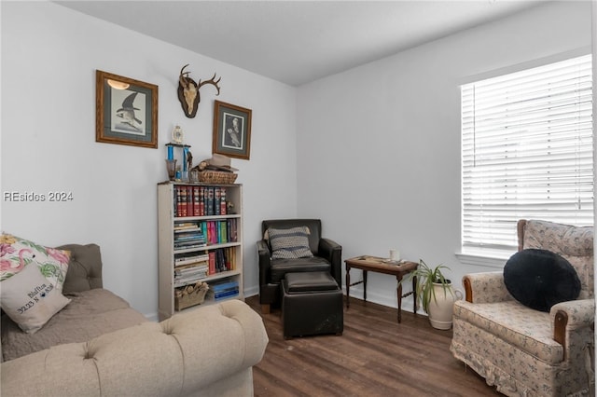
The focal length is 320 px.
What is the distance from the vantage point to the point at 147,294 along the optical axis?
3.06 metres

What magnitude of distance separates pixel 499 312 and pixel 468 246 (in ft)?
3.57

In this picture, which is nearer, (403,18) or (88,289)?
(88,289)

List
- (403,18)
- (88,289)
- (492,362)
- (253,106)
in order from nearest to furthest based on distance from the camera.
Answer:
(492,362) < (88,289) < (403,18) < (253,106)

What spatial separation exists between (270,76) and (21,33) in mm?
2491

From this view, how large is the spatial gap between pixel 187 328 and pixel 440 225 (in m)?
2.89

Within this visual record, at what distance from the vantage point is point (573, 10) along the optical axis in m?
2.51

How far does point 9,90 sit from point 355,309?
354 centimetres

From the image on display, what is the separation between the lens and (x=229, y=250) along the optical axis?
3.45 metres

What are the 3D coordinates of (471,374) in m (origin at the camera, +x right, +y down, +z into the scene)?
(1.18, 1.19, 2.17)

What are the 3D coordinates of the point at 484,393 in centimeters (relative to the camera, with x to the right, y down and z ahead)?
(114, 119, 195)

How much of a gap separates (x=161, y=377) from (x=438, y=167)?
3.09 meters

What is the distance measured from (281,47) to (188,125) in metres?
1.27

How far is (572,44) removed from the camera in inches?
99.0

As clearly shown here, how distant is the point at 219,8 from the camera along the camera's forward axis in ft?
8.66

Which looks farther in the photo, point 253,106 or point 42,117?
point 253,106

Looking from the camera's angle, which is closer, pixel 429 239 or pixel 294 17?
pixel 294 17

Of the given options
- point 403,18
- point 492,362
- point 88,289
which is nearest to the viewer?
point 492,362

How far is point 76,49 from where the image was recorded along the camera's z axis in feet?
8.63

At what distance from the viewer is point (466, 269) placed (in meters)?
3.05

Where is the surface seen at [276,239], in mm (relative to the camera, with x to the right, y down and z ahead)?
(-253, 480, 3695)

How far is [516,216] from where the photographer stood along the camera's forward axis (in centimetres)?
281

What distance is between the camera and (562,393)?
1.70 meters
